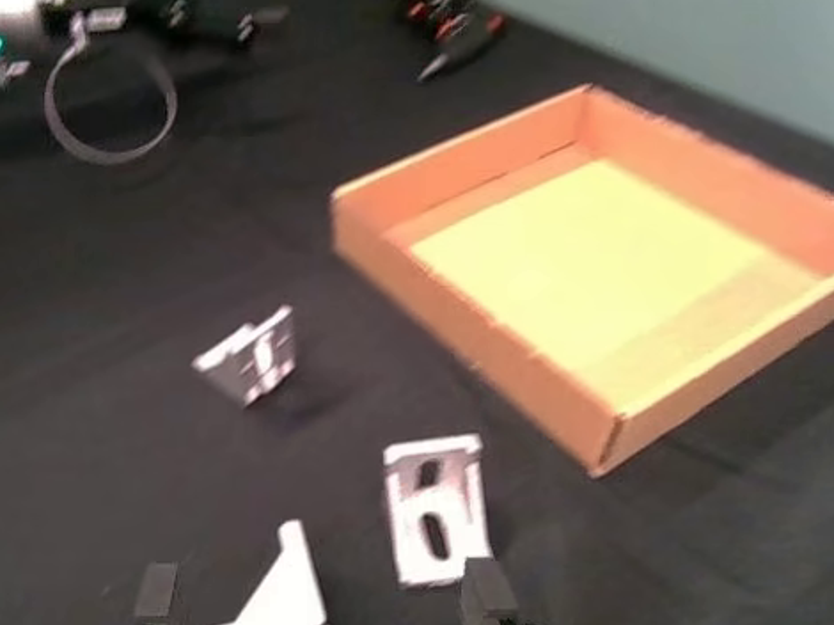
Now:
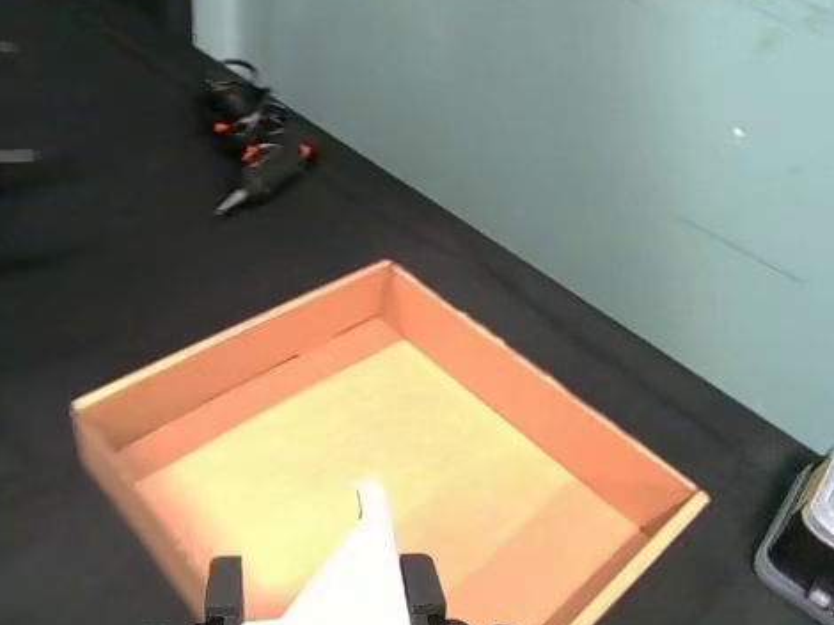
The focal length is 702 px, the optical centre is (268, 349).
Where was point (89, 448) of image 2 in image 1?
[346, 230]
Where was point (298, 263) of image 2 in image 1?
[497, 110]
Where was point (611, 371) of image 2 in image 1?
[809, 173]
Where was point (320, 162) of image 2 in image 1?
[508, 31]
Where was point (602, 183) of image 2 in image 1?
[806, 36]
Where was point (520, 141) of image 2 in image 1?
[711, 8]
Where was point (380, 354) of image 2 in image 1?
[578, 170]
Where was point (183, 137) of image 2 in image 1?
[381, 26]
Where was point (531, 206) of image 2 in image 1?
[723, 76]
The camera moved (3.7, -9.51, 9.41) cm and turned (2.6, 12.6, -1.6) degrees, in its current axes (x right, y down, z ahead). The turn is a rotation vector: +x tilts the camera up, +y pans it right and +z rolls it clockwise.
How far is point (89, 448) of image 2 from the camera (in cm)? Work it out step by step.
Match in image 1: (346, 230)
Lens distortion: small
Corrected for the turn = (346, 230) rotated by (-2.6, -12.6, 1.6) degrees = (194, 263)
Disparity in y = 263 − 448 = -185 px
Pixels from centre = 263 − 349 = -86 px
Depth = (focal length × move down − pixels from centre × move ahead) / disparity = (702 × (-9.51) − (-86) × 9.41) / (-185) = (-6676.02 − (-809.26)) / (-185) = -5866.76 / (-185) = 31.7 cm
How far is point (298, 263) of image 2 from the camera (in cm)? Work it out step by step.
Match in image 1: (497, 110)
Lens distortion: small
Corrected for the turn = (497, 110) rotated by (-2.6, -12.6, 1.6) degrees = (339, 159)
Disparity in y = 159 − 263 = -104 px
Pixels from centre = 159 − 349 = -190 px
Depth = (focal length × move down − pixels from centre × move ahead) / disparity = (702 × (-9.51) − (-190) × 9.41) / (-104) = (-6676.02 − (-1787.9)) / (-104) = -4888.12 / (-104) = 47.0 cm
